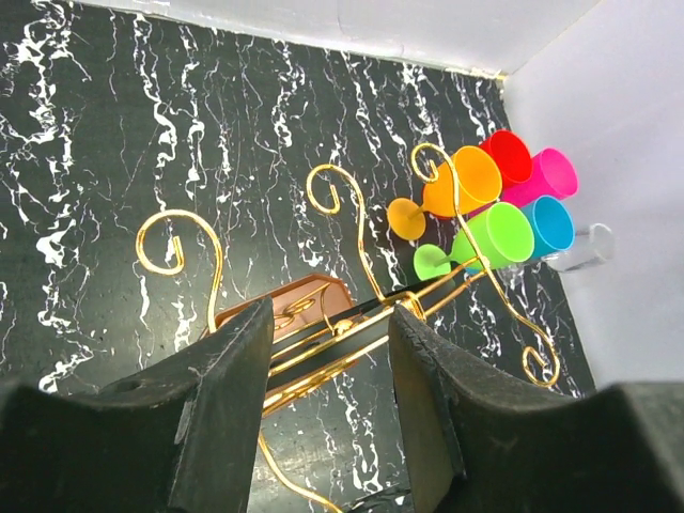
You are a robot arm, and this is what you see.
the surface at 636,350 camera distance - 73.7 centimetres
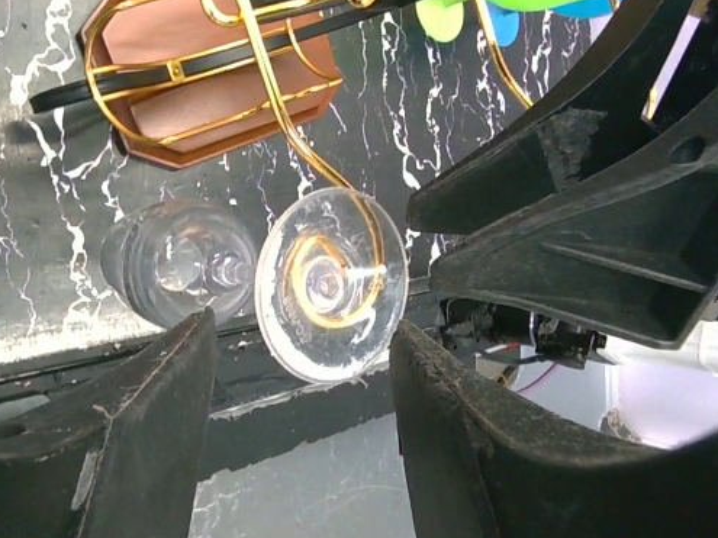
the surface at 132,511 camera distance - 8.1 centimetres
